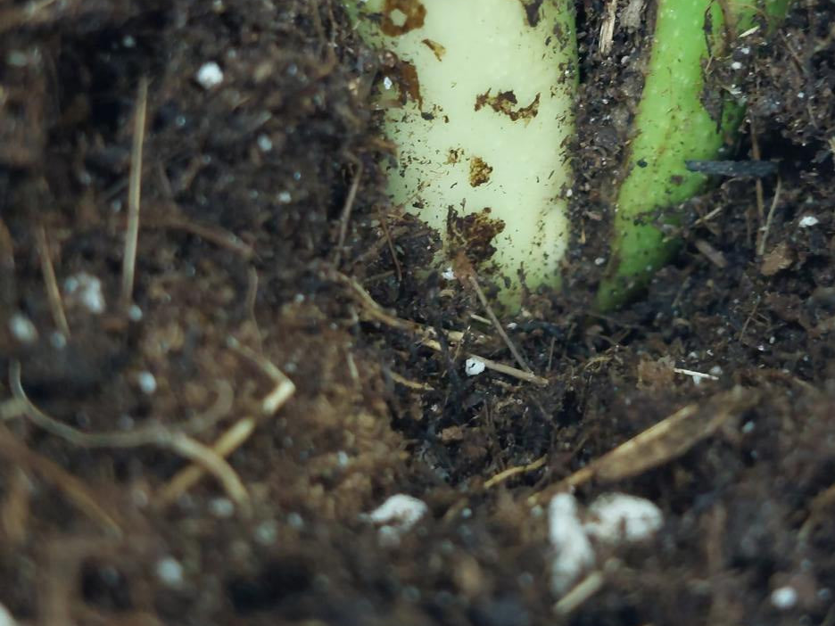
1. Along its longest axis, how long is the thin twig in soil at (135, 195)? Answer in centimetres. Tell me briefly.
I make the thin twig in soil at (135, 195) about 1.5 centimeters.
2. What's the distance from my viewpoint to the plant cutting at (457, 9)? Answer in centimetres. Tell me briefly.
I'd say 10.2 centimeters.
